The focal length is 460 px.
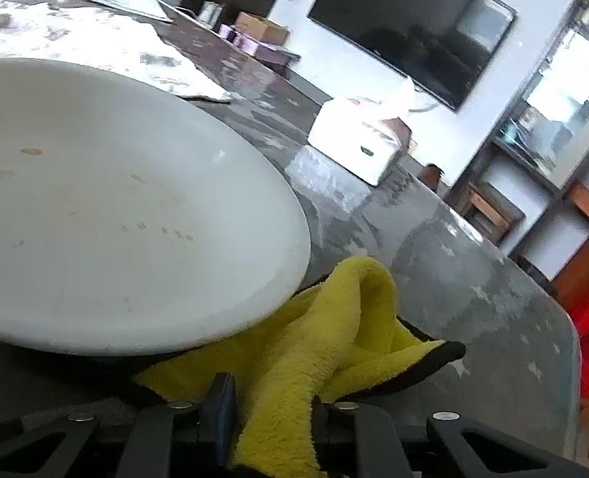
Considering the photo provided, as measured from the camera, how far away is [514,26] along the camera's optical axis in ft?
6.538

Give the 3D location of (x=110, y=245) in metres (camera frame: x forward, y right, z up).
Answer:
(0.213, -0.091, -0.002)

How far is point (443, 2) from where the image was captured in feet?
7.036

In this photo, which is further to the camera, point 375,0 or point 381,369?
point 375,0

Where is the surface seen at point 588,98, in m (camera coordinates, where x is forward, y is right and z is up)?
(1.598, 1.259, 0.620)

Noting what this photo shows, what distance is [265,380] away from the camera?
0.437 feet

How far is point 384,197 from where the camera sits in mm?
480

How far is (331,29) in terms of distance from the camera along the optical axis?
8.283 feet

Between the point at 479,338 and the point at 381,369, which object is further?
the point at 479,338

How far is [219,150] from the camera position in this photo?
28.6 cm

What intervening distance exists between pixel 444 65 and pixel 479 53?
20.6 cm

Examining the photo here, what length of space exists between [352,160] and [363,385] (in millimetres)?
335

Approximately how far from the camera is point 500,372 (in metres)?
0.315

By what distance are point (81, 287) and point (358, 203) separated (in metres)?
0.292

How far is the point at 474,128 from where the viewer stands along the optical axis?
7.284ft

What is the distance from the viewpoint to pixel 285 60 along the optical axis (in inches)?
105.59

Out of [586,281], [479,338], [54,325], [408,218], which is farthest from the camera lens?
[586,281]

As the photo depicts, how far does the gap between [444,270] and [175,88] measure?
0.321 metres

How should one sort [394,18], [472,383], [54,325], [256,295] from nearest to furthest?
1. [54,325]
2. [256,295]
3. [472,383]
4. [394,18]

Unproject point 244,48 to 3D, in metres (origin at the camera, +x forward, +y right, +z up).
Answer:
(2.492, -0.276, 1.116)

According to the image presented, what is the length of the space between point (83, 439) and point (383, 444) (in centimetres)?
5.8

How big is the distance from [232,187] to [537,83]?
6.309ft

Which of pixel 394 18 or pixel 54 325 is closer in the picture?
pixel 54 325
